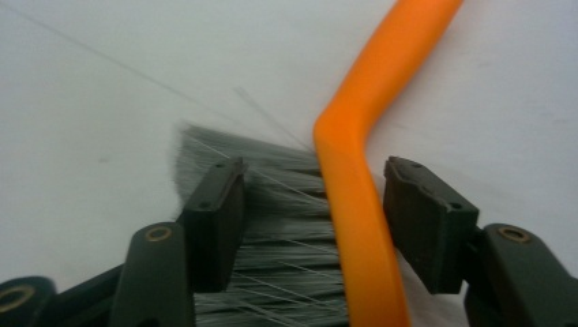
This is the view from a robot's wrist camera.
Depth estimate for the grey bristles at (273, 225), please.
~10.0 centimetres.
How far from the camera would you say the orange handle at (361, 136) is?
~9.7 centimetres.
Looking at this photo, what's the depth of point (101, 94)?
~16.0 centimetres.
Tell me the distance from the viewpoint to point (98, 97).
~15.9 centimetres.
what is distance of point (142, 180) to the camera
~13.6 centimetres.
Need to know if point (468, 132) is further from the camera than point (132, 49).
Nope.
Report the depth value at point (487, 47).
~12.7 centimetres.
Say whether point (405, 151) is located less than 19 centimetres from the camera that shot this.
Yep.
